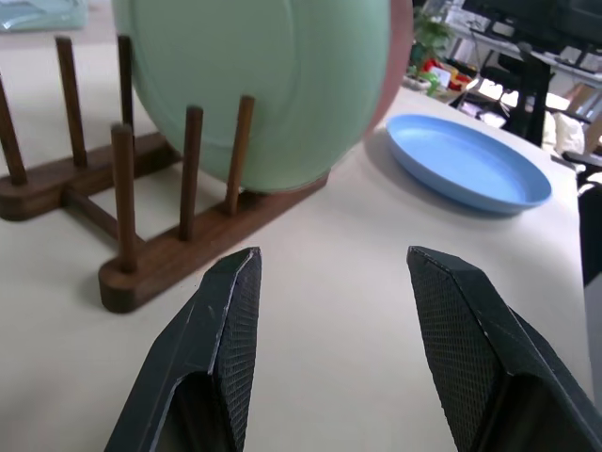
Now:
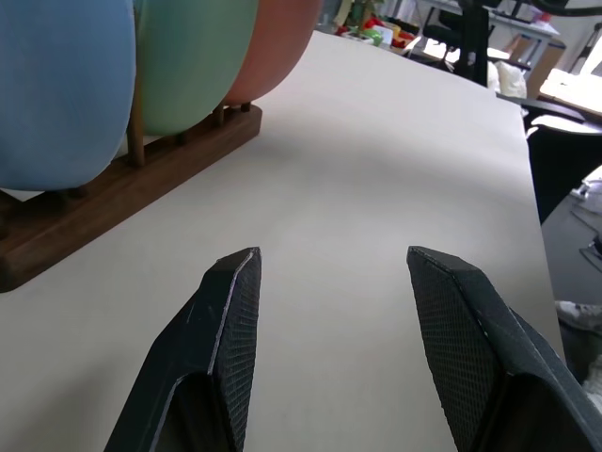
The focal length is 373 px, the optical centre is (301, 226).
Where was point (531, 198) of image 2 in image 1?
[576, 270]
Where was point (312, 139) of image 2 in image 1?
[371, 194]
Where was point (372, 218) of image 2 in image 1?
hidden
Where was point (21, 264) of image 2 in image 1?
[142, 293]
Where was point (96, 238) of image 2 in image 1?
[193, 274]
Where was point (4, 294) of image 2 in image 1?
[128, 315]
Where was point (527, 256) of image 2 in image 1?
[565, 330]
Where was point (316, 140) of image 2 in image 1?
[374, 195]
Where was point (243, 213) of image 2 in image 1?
[310, 262]
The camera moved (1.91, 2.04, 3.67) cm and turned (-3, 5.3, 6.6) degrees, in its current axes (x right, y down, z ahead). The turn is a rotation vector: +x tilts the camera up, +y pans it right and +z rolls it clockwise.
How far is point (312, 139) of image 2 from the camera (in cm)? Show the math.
Same point in image 1: (371, 194)
Lens distortion: small
Corrected for the turn = (371, 194) rotated by (3, -5.3, -6.6) degrees = (331, 169)
Shift in y = 169 - 139 = 30 px
Pixels from centre = 169 - 226 = -57 px
Depth = (focal length · move down - pixels from centre · move ahead) / shift = (373 · 2.04 - (-57) · 3.67) / 30 = (760.92 - (-209.19)) / 30 = 970.11 / 30 = 32.3 cm
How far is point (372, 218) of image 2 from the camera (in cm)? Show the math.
Same point in image 1: hidden, so can't triangulate
Depth by eye ≈ 25.2 cm
